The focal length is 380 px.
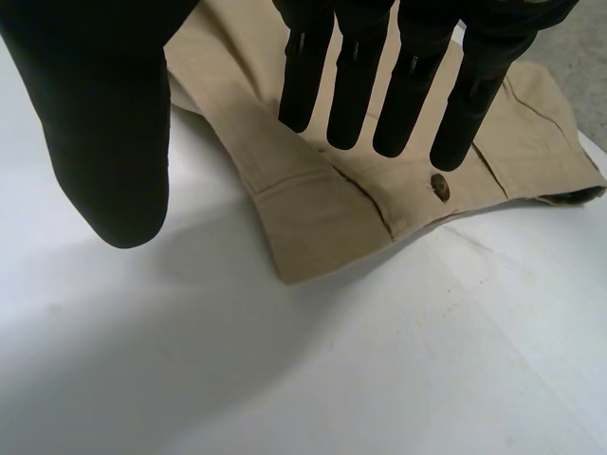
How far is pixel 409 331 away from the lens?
18.4 centimetres

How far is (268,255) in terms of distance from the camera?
0.597 feet

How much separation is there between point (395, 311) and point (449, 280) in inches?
1.71

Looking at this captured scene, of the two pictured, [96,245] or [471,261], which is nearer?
[96,245]

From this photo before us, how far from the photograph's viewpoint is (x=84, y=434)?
12.6 centimetres

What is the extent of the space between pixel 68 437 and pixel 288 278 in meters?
0.100

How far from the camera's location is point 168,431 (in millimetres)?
133

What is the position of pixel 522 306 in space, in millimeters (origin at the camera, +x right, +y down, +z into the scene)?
(129, 48, 216)

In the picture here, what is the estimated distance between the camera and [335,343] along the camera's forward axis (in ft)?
0.556

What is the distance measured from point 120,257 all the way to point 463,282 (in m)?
0.178

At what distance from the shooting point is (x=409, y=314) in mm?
189

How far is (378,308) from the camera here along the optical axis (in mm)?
185

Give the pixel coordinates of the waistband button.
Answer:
(439,186)

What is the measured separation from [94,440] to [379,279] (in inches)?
5.44

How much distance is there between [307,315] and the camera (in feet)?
0.564

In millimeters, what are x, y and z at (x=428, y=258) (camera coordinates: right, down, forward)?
(73, 19, 212)
